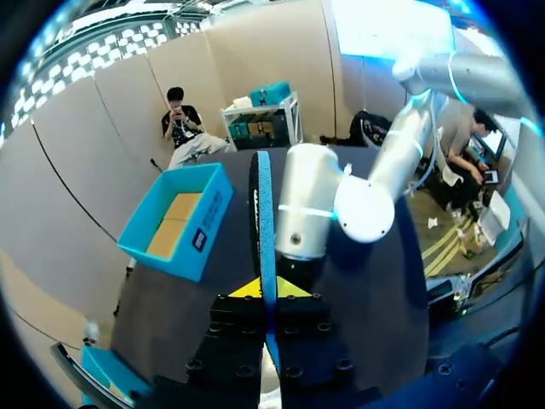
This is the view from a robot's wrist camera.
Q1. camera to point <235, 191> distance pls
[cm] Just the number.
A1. 69.1

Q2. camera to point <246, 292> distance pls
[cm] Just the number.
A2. 9.6

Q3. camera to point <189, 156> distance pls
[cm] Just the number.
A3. 176.4

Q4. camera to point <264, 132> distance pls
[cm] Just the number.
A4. 181.4

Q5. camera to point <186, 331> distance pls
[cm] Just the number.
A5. 36.6

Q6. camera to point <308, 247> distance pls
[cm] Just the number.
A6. 27.9

